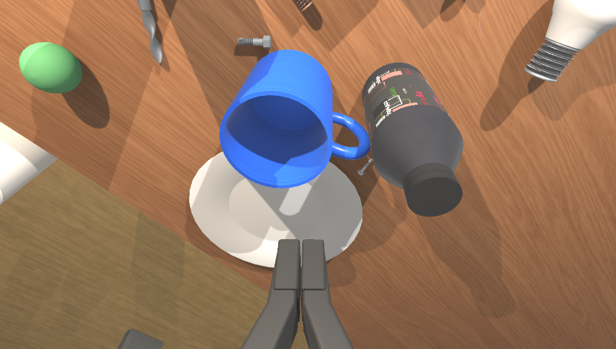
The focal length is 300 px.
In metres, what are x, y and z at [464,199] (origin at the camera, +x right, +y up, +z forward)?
(0.185, -0.030, 0.359)

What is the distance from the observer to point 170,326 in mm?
2046

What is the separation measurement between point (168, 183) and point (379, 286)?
1.128 ft

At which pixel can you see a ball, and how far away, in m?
[50,67], 0.253 m

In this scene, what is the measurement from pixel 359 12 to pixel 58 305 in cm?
256.4

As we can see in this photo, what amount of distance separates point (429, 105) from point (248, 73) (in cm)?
16.6

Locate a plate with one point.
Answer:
(273,211)

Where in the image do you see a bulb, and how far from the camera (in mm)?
[571,34], 215 mm

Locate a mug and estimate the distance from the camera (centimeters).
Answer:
(285, 125), 31.0 centimeters

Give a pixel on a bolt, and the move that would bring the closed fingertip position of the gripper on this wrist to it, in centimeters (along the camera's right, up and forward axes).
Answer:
[256,41], offset (-4.1, 14.9, 12.6)

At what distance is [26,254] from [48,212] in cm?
44.7

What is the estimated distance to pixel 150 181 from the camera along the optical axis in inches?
14.70

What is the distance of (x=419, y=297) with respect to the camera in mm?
490

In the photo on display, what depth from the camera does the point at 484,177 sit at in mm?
338

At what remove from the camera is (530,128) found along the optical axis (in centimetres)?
29.9

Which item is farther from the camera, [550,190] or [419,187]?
[550,190]

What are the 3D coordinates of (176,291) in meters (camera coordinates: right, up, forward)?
(-0.764, -0.675, 1.765)

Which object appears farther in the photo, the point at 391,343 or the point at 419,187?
the point at 391,343

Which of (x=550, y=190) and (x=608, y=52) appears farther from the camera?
(x=550, y=190)

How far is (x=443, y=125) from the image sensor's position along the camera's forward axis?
0.615 ft

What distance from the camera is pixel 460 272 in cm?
44.3

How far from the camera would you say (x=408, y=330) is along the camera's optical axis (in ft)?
1.826

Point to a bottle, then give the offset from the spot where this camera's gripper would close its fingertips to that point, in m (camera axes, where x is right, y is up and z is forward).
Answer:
[412, 138], offset (0.066, 0.058, 0.052)
